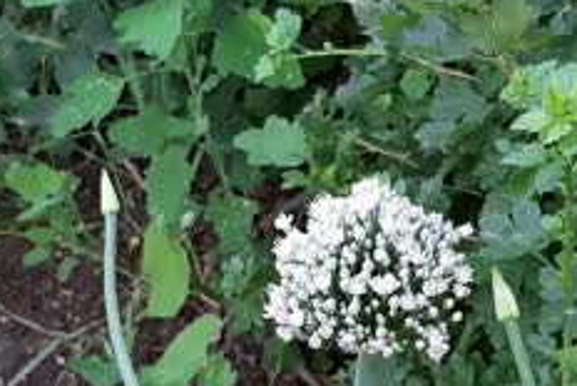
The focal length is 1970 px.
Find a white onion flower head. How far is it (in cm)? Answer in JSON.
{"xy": [369, 275], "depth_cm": 57.0}
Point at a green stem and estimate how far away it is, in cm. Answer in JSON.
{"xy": [570, 285], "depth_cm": 73.3}
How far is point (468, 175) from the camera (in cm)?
82.4
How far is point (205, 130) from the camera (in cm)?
95.0
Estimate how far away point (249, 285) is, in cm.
90.2
